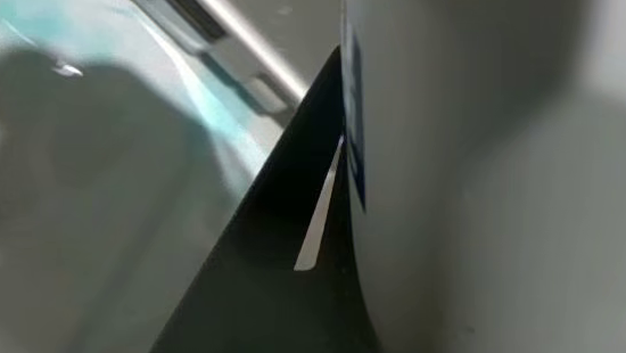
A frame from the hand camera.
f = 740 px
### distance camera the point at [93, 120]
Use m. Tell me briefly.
It's 0.322 m away.

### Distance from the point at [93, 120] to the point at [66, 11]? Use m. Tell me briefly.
approx 0.046 m

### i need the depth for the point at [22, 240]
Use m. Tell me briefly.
Depth: 0.315 m.

